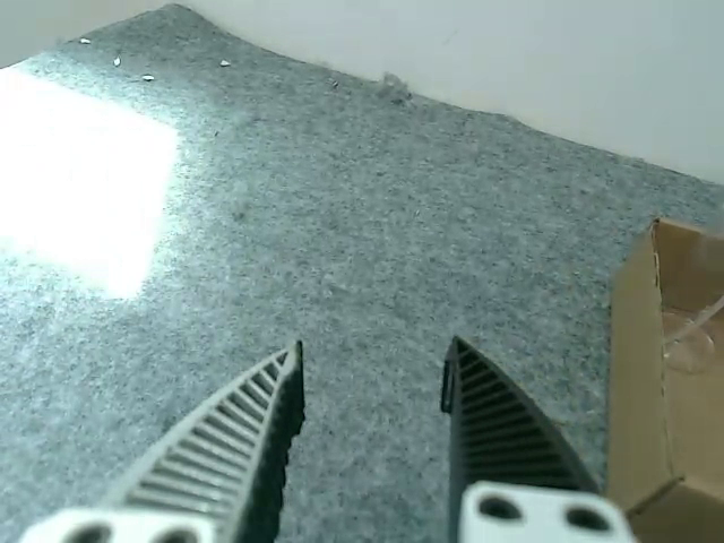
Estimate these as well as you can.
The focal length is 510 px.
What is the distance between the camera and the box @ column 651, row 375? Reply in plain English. Close to 20.5cm.
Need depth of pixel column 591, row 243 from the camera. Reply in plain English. About 32.5cm.
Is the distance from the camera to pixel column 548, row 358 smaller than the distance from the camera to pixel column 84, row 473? No
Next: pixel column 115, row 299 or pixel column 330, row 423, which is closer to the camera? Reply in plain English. Pixel column 330, row 423, by the look of it.
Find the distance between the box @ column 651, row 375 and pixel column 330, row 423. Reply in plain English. About 13.3cm.
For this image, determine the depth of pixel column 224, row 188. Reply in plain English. Its depth is about 33.2cm.
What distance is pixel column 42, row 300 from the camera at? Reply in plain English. It's 25.7cm away.
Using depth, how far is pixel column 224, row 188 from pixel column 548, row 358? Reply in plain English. Roughly 22.1cm in a straight line.
